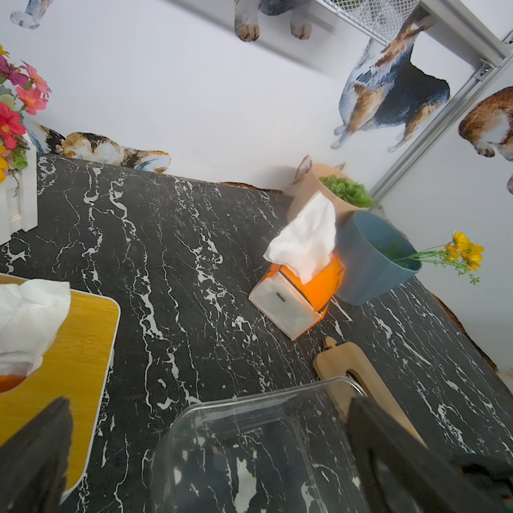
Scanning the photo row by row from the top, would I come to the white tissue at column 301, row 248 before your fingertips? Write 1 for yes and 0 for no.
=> 1
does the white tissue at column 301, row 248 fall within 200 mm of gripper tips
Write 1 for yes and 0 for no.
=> 0
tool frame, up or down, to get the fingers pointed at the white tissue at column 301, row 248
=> down
